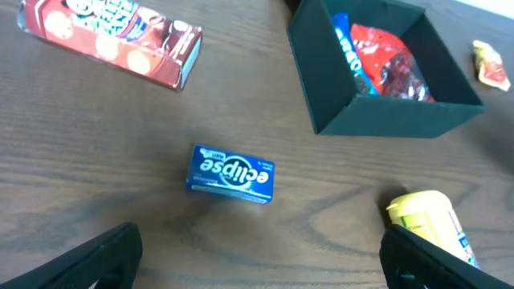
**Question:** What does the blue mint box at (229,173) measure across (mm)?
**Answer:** 38 mm.

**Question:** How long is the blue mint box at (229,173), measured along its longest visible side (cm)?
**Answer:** 7.5 cm.

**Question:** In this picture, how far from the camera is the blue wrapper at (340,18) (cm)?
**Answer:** 36.4 cm.

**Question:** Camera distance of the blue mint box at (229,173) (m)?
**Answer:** 0.228 m.

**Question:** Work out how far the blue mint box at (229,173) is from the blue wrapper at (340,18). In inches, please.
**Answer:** 11.1 in.

